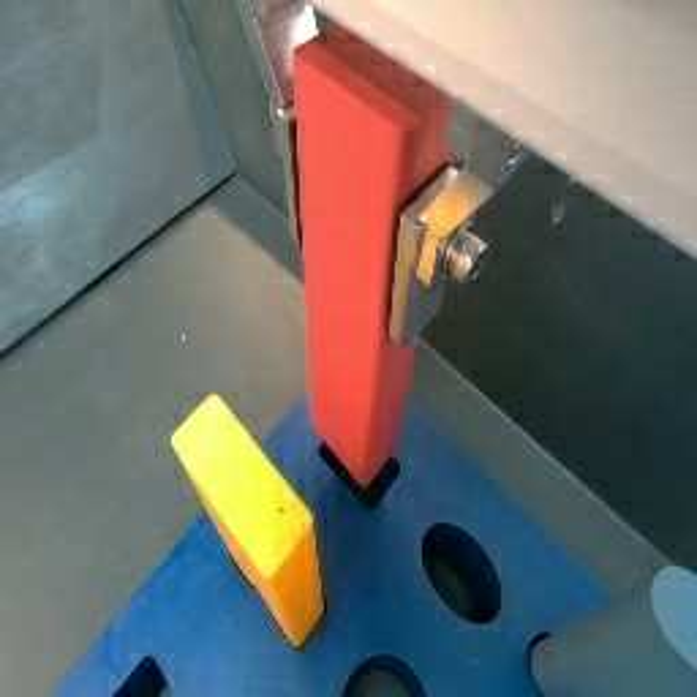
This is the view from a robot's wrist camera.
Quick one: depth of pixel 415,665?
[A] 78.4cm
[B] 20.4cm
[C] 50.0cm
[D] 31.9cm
B
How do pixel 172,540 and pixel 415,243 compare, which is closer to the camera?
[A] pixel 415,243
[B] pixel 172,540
A
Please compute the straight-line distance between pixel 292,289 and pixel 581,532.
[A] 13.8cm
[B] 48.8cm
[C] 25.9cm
C
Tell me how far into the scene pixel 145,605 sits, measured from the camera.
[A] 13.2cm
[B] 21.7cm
B
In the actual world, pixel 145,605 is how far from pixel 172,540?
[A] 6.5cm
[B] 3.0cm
A
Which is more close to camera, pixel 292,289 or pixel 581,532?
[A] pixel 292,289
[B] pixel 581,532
B
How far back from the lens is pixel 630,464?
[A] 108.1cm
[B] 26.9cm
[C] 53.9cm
B
